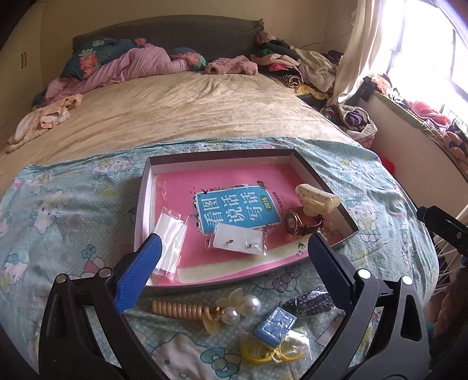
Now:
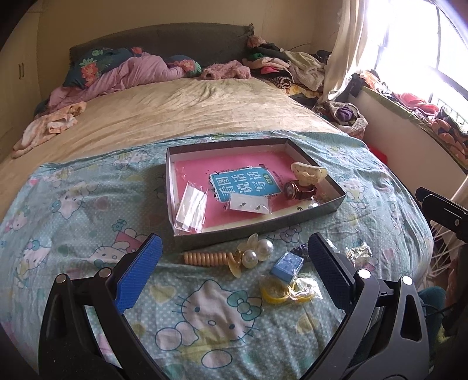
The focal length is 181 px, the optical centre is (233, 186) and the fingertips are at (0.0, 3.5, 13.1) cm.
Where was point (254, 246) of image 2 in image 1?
[238, 302]
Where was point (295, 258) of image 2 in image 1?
[286, 318]
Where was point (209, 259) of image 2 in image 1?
[181, 312]
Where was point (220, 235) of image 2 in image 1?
[196, 287]
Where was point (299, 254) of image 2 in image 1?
[292, 311]
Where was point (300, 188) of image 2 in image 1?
[304, 221]
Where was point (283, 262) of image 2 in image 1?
[271, 324]
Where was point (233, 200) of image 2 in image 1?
[219, 235]
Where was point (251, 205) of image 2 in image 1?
[240, 243]
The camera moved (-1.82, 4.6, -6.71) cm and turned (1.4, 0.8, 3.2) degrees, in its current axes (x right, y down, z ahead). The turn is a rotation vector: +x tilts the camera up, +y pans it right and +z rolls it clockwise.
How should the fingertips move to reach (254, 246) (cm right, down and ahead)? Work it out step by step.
Same point in image 1: (238, 302)
Lens distortion: too large to triangulate
Estimated depth ≈ 21.6 cm
Right of the camera ≈ 2.7 cm
Down from the camera ≈ 7.5 cm
Offset = (right, down, depth) - fingertips = (2.7, 7.5, 21.6) - (0.0, 3.5, 13.1) = (2.7, 4.0, 8.5) cm
Between the fingers? no
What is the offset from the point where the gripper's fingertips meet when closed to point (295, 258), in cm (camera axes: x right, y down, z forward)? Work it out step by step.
Same point in image 1: (286, 318)
Lens distortion: too large to triangulate
Estimated depth ≈ 21.3 cm
Right of the camera ≈ 8.1 cm
Down from the camera ≈ 9.5 cm
Offset = (right, down, depth) - fingertips = (8.1, 9.5, 21.3) - (0.0, 3.5, 13.1) = (8.1, 6.0, 8.2) cm
Between the fingers? no
